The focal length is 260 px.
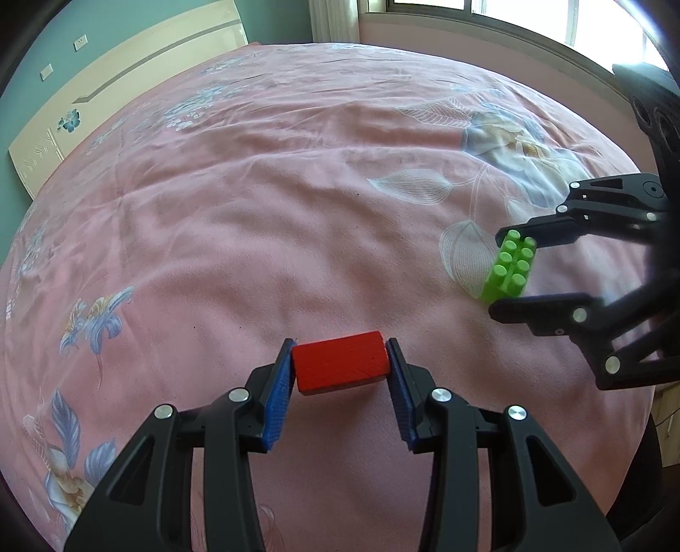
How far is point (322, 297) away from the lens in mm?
152

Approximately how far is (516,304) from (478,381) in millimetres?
46

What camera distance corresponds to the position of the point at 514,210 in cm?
16.5

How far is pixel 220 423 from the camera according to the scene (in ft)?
0.201

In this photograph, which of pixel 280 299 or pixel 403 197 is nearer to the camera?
pixel 280 299

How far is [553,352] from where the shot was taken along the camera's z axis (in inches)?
4.48

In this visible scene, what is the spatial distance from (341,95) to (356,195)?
243mm

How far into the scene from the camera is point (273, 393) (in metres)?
0.079

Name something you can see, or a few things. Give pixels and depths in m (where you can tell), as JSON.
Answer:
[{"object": "plain red block", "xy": [340, 361], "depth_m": 0.103}, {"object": "window", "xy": [510, 13]}, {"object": "pink flowered bedspread", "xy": [264, 204], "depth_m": 0.193}]

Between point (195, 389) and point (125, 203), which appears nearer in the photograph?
point (195, 389)

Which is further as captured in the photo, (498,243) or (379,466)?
(498,243)

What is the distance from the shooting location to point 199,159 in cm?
25.8

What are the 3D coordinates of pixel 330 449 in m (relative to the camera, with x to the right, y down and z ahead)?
(-0.006, 0.081, 0.107)

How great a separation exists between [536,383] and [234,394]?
15.0 centimetres

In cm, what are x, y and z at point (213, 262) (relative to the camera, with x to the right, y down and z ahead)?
(-9.0, -1.4, 16.5)

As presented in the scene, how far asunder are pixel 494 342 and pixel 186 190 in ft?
0.951

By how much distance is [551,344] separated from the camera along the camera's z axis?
117 millimetres

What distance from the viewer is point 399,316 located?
0.466ft
